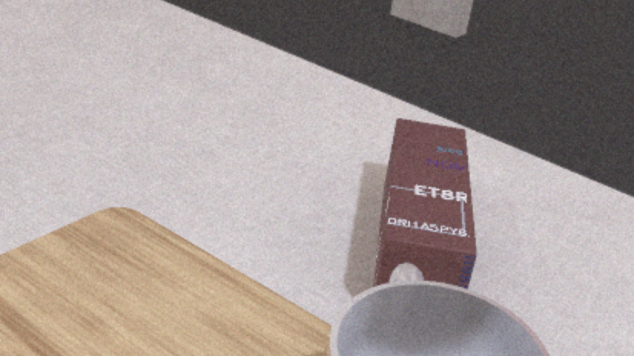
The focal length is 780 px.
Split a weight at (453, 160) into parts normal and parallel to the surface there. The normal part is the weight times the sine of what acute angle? Approximately 90°
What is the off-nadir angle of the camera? Approximately 60°
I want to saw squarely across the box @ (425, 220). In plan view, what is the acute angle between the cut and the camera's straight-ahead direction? Approximately 83°
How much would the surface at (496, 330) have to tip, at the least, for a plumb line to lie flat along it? Approximately 1°
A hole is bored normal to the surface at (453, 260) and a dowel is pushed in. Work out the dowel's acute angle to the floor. Approximately 0°
